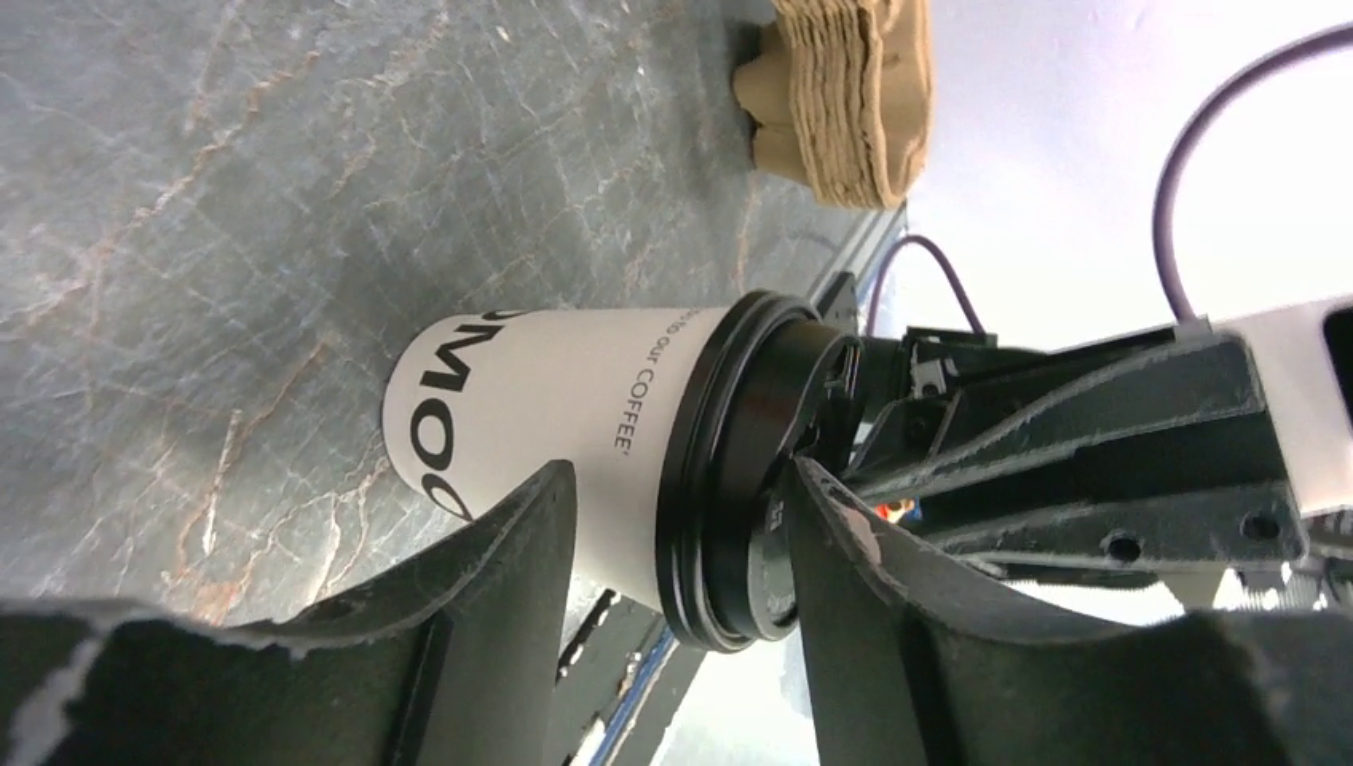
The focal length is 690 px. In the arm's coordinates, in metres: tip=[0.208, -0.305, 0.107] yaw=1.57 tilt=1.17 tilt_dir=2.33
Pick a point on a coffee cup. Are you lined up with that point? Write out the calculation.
Coffee cup: at (543, 399)
Where the gripper would land if it went straight down: (664, 468)
Offset right in the picture ≈ 0.003 m
Offset up in the picture ≈ 0.011 m
Picture right, in the arm's axes = (cos(yaw), sin(yaw)) = (cos(1.57), sin(1.57)) = (0.001, 1.000)
Picture up, in the arm's axes = (-sin(yaw), cos(yaw)) = (-1.000, 0.001)
Move = offset right · picture right + offset up · picture up = 0.003 · (0.001, 1.000) + 0.011 · (-1.000, 0.001) = (-0.011, 0.003) m
Target = tip + move = (0.208, -0.305) + (-0.011, 0.003) = (0.197, -0.302) m
Distance to move = √((-0.011)² + 0.003²) = 0.011 m
Lined up (within 0.02 m)? 0.011 < 0.02, so yes
